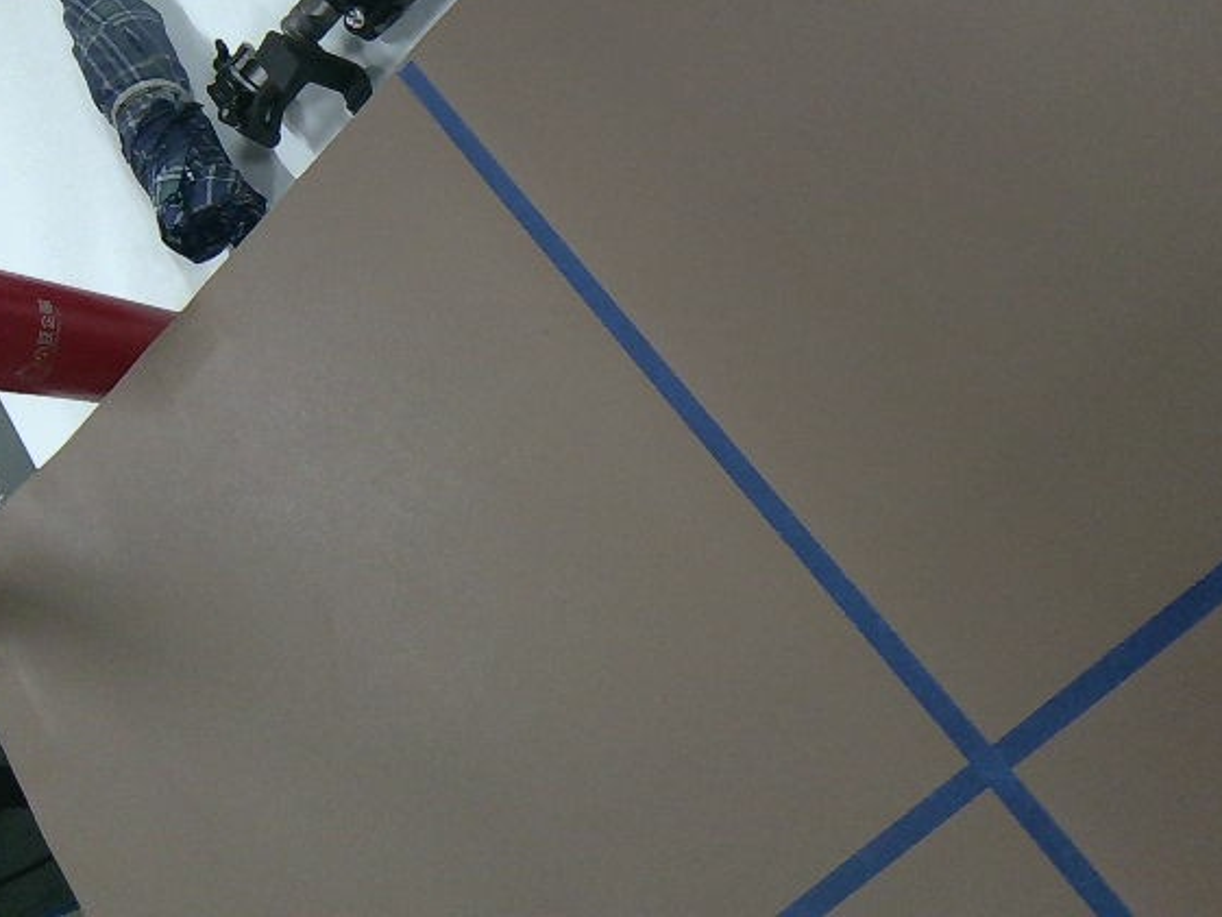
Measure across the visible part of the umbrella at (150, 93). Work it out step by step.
Actual size ≈ 5.4 cm
Endpoints: (106, 117), (185, 76)
Size in pixels = √((185 - 106)² + (117 - 76)²) = 89 px
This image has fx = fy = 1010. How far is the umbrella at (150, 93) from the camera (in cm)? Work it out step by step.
Distance = focal length · actual size / size in pixels = 1010 · 5.4 / 89 = 61.3 cm
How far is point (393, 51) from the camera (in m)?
0.609
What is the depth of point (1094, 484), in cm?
36.2
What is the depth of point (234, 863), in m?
0.476
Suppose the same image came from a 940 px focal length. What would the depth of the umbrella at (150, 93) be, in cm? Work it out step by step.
Distance = focal length · actual size / size in pixels = 940 · 5.4 / 89 = 57.0 cm
